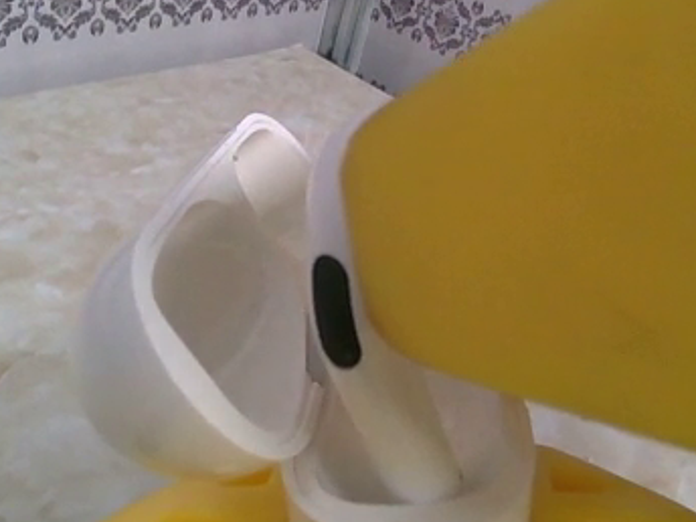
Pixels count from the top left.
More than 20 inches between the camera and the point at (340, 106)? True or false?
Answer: true
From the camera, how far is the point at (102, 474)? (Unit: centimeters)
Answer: ~37.1 centimeters
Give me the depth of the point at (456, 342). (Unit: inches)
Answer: ~1.9 inches
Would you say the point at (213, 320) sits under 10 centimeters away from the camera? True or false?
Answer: true
